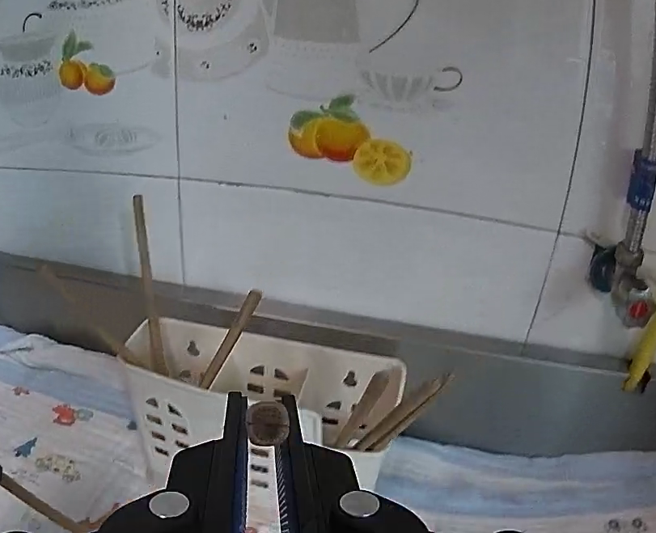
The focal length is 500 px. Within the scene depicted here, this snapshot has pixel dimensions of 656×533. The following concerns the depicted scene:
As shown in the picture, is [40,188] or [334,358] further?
[40,188]

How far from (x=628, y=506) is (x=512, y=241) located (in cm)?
28.9

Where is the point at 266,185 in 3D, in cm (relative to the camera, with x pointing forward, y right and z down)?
(41.1, -5.1, -6.8)

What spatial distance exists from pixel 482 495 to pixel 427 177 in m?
0.280

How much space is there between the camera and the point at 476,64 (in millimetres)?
339

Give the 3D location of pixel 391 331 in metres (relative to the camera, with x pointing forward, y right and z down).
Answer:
(0.432, 0.057, 0.056)

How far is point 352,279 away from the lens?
0.435 m

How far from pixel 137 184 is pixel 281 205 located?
139 millimetres

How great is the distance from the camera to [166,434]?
34.1 centimetres

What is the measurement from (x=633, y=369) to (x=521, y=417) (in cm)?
12.0

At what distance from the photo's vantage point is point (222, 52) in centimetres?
36.6

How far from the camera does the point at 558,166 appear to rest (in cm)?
35.9

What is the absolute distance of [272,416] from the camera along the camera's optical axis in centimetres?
11.8

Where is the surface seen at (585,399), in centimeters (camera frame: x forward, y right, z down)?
(41.0, 24.4, 11.9)

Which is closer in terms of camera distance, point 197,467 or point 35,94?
point 197,467

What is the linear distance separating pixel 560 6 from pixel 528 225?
0.577ft

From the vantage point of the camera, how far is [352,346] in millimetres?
432

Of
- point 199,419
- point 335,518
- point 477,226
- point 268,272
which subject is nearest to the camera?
point 335,518

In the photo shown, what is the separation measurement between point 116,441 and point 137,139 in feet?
0.924

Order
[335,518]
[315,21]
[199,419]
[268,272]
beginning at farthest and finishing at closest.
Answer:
[268,272]
[315,21]
[199,419]
[335,518]

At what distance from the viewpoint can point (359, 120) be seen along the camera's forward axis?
37.4 cm

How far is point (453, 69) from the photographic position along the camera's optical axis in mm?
344

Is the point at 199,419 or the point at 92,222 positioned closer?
the point at 199,419
